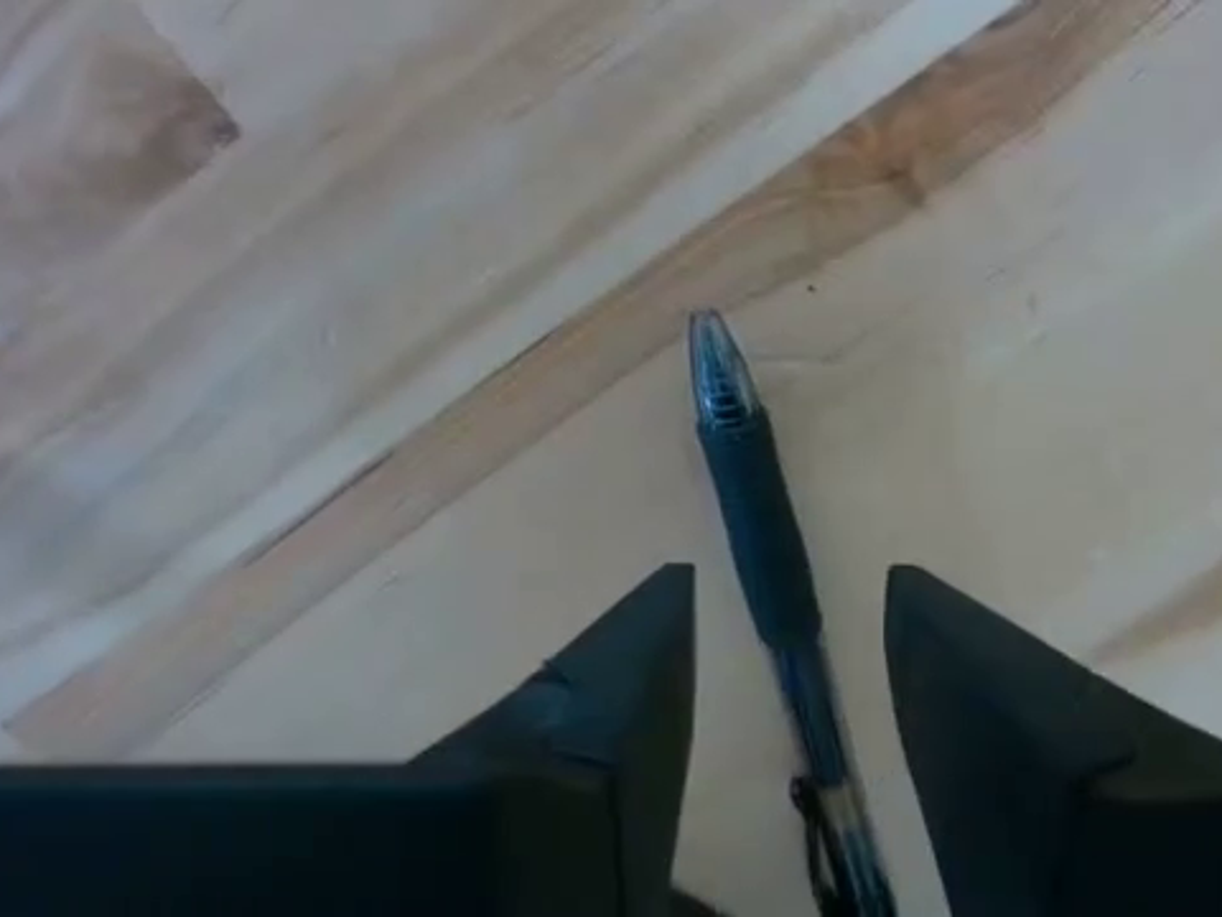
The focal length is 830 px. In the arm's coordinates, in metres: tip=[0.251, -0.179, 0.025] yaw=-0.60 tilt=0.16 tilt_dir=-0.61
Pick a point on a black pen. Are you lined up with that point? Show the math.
Black pen: pixel (759, 510)
Going straight down, the gripper lands at: (775, 554)
Error right in the image ~ -0.002 m
Error up in the image ~ 0.007 m
Image right, in the arm's axes = (cos(yaw), sin(yaw)) = (cos(-0.60), sin(-0.60)) = (0.825, -0.565)
Image up, in the arm's axes = (-sin(yaw), cos(yaw)) = (0.565, 0.825)
Move = error right * image right + error up * image up = -0.002 * (0.825, -0.565) + 0.007 * (0.565, 0.825) = (0.002, 0.007) m
New position = tip + move = (0.251, -0.179) + (0.002, 0.007) = (0.253, -0.172) m
Distance to move = sqrt(0.002**2 + 0.007**2) = 0.007 m
Lined up (within 0.02 m)? 0.007 < 0.02, so yes
